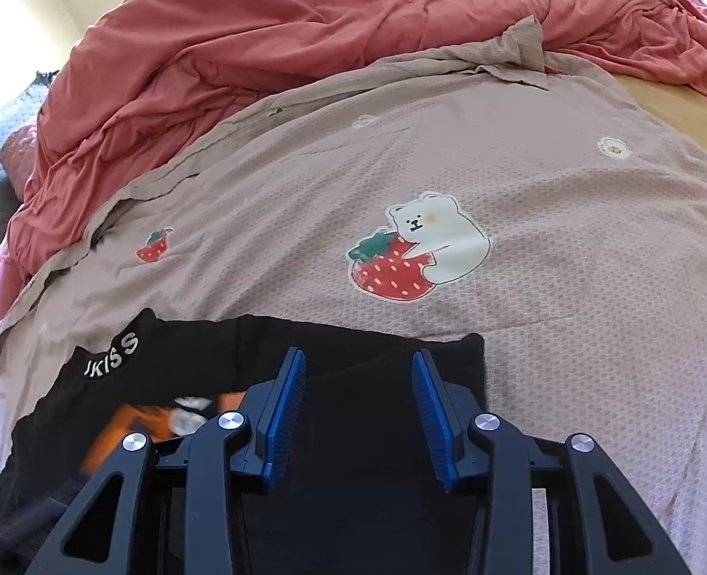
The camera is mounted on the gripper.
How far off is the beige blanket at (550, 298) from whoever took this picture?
6.5 inches

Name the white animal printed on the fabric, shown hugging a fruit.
A white bear

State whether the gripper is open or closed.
It is open.

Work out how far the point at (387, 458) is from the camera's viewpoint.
5.6 inches

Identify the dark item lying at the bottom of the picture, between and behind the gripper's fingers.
It is a folded black garment.

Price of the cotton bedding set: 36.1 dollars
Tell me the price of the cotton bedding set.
The cotton bedding set costs 36.1 dollars.

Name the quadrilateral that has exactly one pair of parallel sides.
A trapezoid (trapezium)

